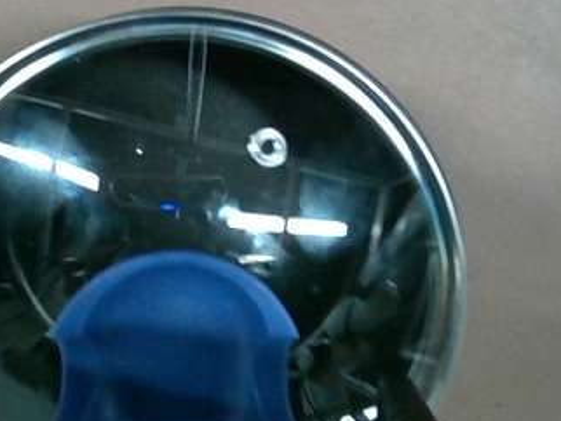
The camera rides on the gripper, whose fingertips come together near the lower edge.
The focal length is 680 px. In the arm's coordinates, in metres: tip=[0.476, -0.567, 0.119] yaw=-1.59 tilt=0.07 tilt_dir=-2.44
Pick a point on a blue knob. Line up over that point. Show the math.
Blue knob: at (171, 378)
Where the gripper would land: (179, 413)
Gap right in the picture ≈ -0.001 m
Gap up in the picture ≈ 0.011 m
Picture right, in the arm's axes = (cos(yaw), sin(yaw)) = (cos(-1.59), sin(-1.59)) = (-0.019, -1.000)
Picture up, in the arm's axes = (-sin(yaw), cos(yaw)) = (1.000, -0.019)
Move = gap right · picture right + gap up · picture up = -0.001 · (-0.019, -1.000) + 0.011 · (1.000, -0.019) = (0.011, 0.001) m
New position = tip + move = (0.476, -0.567) + (0.011, 0.001) = (0.487, -0.566) m
Length of the move = √(0.011² + 0.001²) = 0.011 m
Lined up before moving (within 0.02 m)? 0.011 < 0.02, so yes
